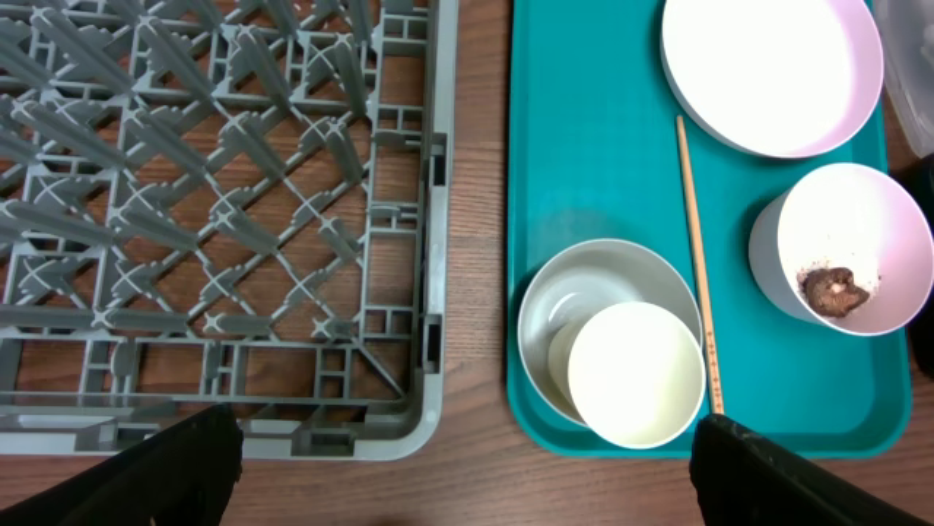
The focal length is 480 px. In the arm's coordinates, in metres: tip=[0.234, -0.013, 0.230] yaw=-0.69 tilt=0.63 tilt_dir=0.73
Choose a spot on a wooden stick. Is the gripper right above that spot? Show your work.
Wooden stick: pixel (715, 386)
Going straight down, the gripper lands at: (434, 379)
Error right in the picture ≈ 0.207 m
Error up in the picture ≈ -0.014 m
Picture right, in the arm's axes = (cos(yaw), sin(yaw)) = (cos(-0.69), sin(-0.69)) = (0.771, -0.637)
Picture up, in the arm's axes = (-sin(yaw), cos(yaw)) = (0.637, 0.771)
Move = error right × picture right + error up × picture up = 0.207 × (0.771, -0.637) + (-0.014) × (0.637, 0.771) = (0.151, -0.143) m
New position = tip + move = (0.234, -0.013) + (0.151, -0.143) = (0.385, -0.156) m
Length of the move = √(0.151² + (-0.143)²) = 0.208 m
Lined up (within 0.02 m)? 0.208 ≥ 0.02, so no
